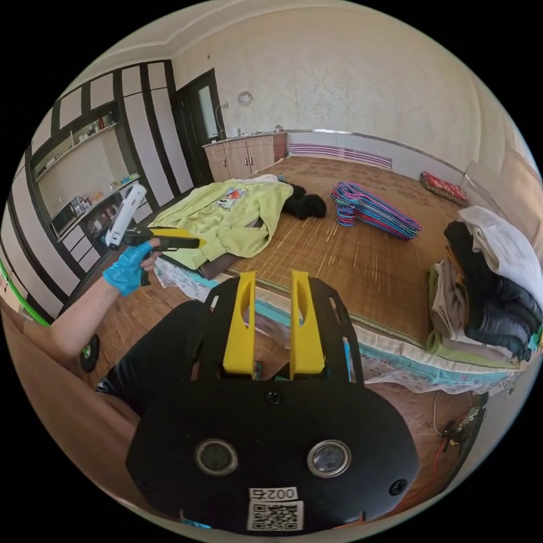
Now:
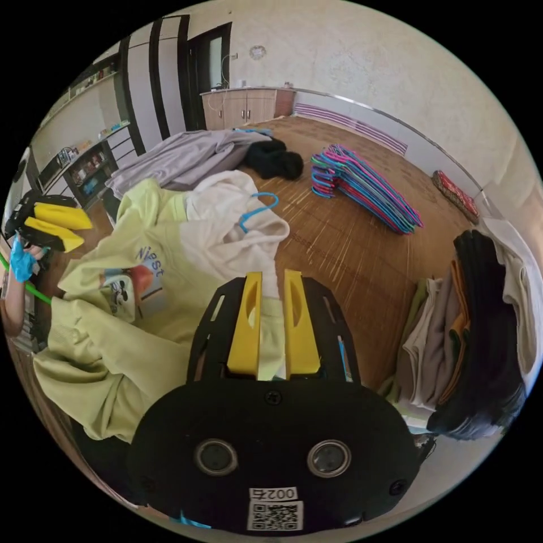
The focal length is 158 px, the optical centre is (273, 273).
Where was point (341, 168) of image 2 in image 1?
[357, 202]
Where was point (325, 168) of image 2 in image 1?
[346, 205]
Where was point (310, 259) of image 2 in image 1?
[357, 270]
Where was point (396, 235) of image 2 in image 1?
[405, 241]
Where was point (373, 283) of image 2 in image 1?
[399, 277]
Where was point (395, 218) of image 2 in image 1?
[401, 230]
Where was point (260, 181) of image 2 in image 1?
[300, 222]
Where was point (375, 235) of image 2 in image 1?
[391, 245]
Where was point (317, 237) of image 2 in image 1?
[356, 255]
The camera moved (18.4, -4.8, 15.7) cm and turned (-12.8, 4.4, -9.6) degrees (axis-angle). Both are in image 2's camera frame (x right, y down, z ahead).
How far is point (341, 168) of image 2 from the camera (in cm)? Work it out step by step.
Match in image 1: (357, 202)
Lens distortion: too large to triangulate
Depth by eye ≈ 43.1 cm
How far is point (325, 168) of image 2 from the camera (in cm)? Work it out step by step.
Match in image 1: (346, 205)
Lens distortion: too large to triangulate
Depth by eye ≈ 42.4 cm
